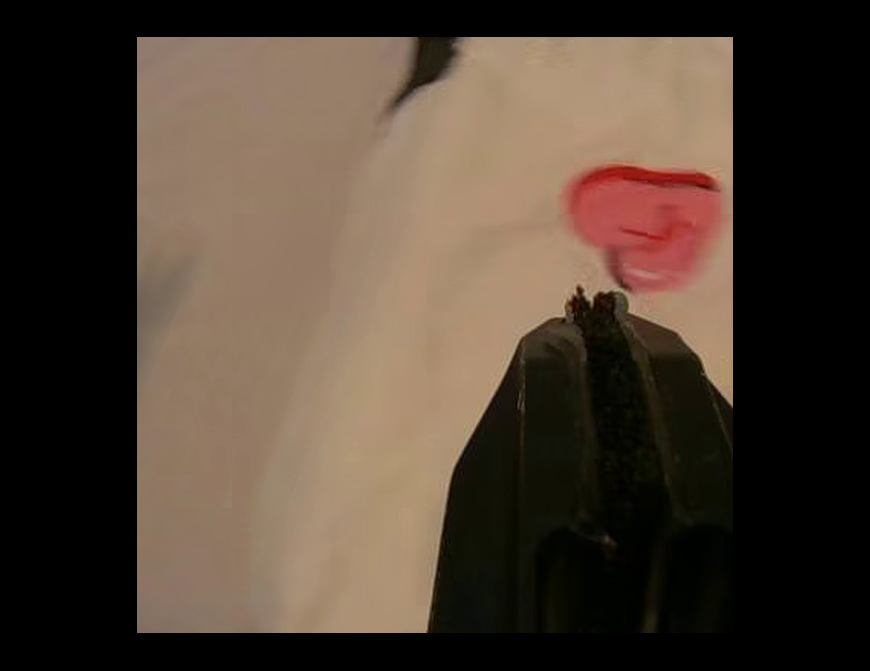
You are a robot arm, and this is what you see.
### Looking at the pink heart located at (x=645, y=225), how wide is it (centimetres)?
6.3 centimetres

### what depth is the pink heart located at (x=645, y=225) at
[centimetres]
Estimated at 27.0 centimetres.

